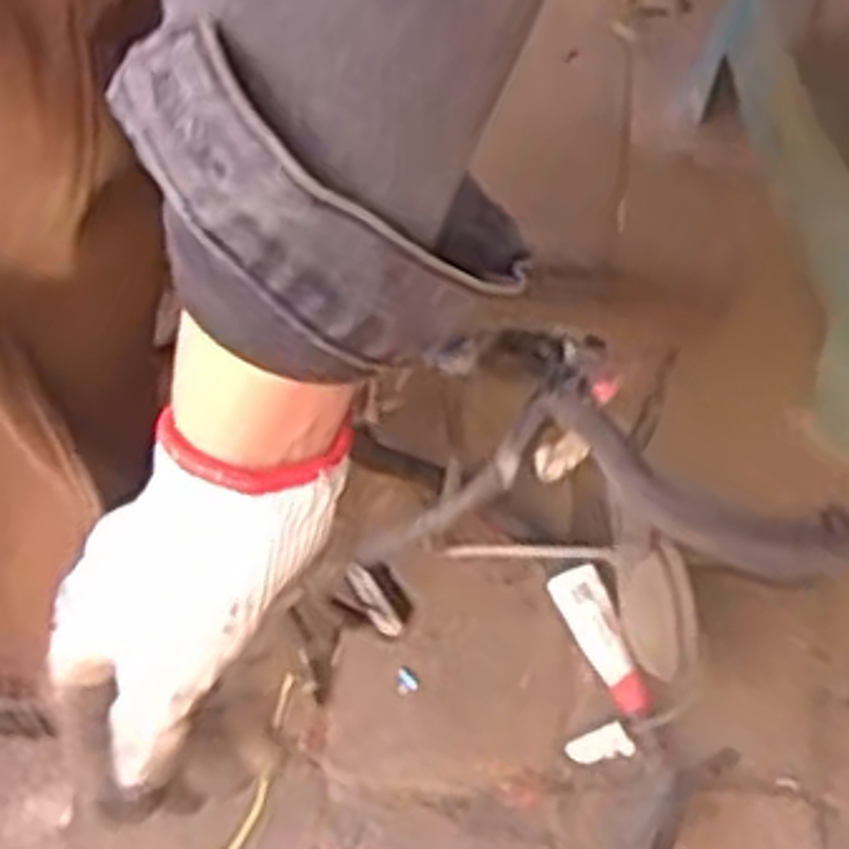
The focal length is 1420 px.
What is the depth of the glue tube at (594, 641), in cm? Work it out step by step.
Opposite edges: (566, 569), (642, 720)
Real span ≈ 8.2 cm
Apparent span = √((642 − 566)² + (720 − 569)²) = 169 px
Distance from the camera = focal length × real span / apparent span = 1420 × 8.2 / 169 = 68.9 cm
